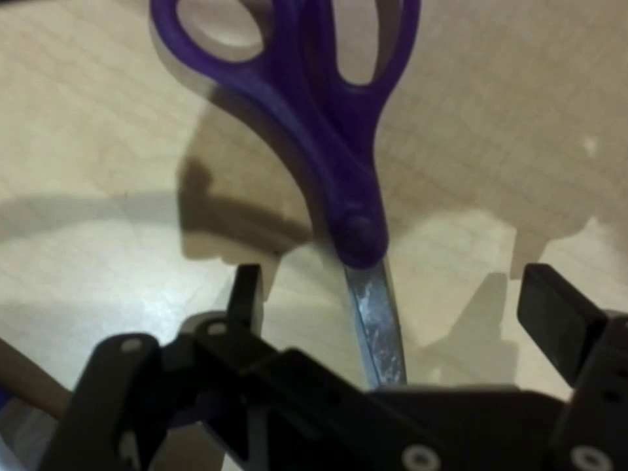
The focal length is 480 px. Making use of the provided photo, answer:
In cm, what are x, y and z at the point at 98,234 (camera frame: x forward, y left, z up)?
(15.6, 7.1, 0.0)

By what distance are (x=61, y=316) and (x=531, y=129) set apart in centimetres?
17.2

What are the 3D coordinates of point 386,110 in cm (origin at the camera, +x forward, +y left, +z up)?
(15.6, -2.3, 4.1)

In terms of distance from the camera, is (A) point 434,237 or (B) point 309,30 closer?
(B) point 309,30

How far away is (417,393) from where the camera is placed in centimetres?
9.7

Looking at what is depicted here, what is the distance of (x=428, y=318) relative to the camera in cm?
18.1

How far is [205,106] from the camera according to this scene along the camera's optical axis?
14.9 cm

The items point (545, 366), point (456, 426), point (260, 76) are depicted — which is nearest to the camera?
point (456, 426)

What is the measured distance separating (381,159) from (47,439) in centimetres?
14.7

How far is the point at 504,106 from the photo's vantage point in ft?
0.53

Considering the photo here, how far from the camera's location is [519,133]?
16.4 cm

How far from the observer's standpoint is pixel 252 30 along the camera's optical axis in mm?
144

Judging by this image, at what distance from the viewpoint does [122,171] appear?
0.15 m

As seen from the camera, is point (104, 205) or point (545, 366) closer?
point (104, 205)

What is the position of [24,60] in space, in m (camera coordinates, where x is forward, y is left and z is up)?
(0.139, 0.085, 0.051)

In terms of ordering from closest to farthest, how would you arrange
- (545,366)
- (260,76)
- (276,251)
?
(260,76)
(276,251)
(545,366)

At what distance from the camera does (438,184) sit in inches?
6.53

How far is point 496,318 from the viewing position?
185 mm

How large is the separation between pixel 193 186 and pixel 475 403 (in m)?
0.11

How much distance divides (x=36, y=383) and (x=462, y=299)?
0.16 m

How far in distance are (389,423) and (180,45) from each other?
0.378 ft

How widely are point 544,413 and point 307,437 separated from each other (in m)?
0.05

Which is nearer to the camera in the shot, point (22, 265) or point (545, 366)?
point (22, 265)
